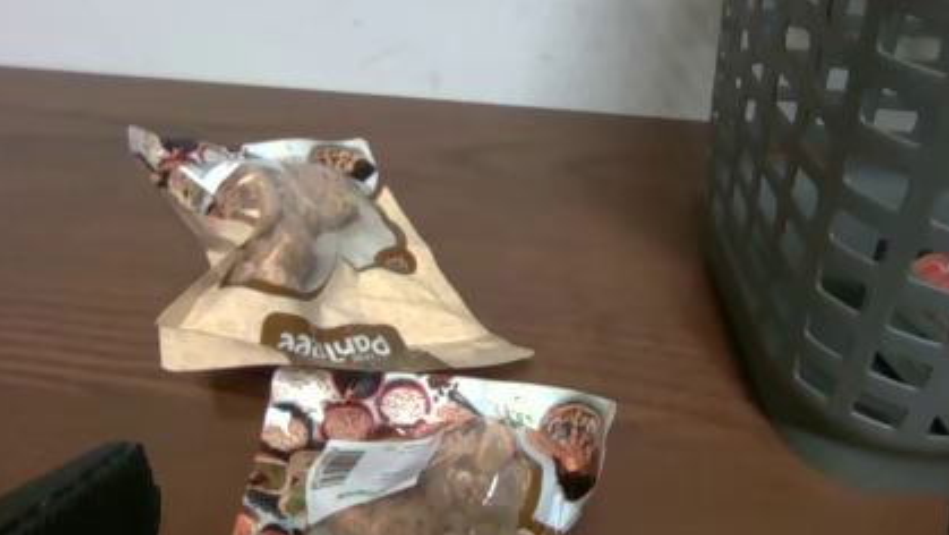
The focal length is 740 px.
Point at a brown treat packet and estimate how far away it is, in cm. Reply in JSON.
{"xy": [424, 472], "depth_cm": 24.8}
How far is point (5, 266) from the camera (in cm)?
39.0
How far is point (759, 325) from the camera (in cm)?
33.4
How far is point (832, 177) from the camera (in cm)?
25.2
